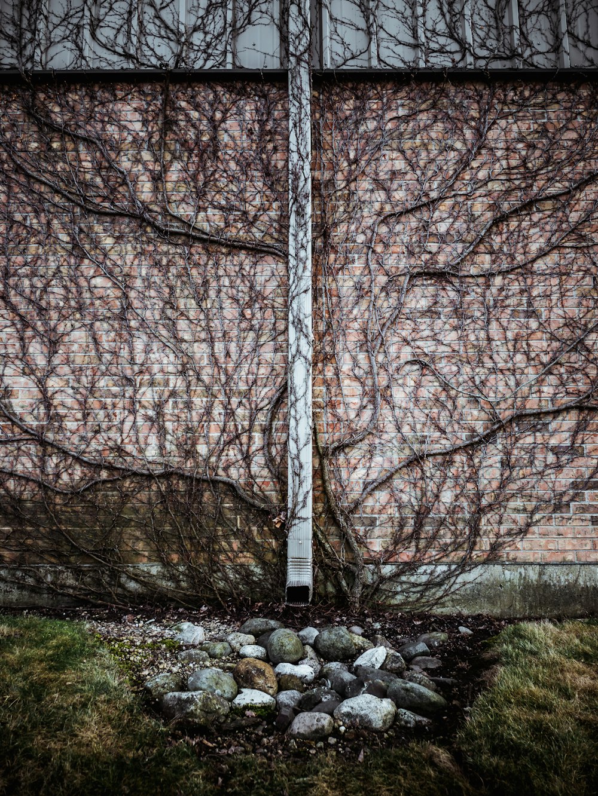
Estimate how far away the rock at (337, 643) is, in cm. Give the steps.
Opposite edges: (313, 645), (354, 645)
Physical size ≈ 22.3 cm
Size in pixels = 354 − 313 = 41 px
Focal length ≈ 490 px
Distance = focal length × physical size / size in pixels = 490 × 22.3 / 41 = 266.5 cm
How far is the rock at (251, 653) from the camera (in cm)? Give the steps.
Opposite edges: (239, 651), (267, 655)
Physical size ≈ 15.2 cm
Size in pixels = √((267 − 239)² + (655 − 651)²) = 28 px
Distance = focal length × physical size / size in pixels = 490 × 15.2 / 28 = 266.0 cm
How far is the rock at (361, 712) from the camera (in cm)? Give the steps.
Opposite edges: (338, 704), (394, 718)
Physical size ≈ 24.4 cm
Size in pixels = √((394 − 338)² + (718 − 704)²) = 58 px
Distance = focal length × physical size / size in pixels = 490 × 24.4 / 58 = 206.1 cm
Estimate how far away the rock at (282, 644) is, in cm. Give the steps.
Opposite edges: (266, 648), (303, 648)
Physical size ≈ 19.6 cm
Size in pixels = 303 − 266 = 37 px
Distance = focal length × physical size / size in pixels = 490 × 19.6 / 37 = 259.6 cm
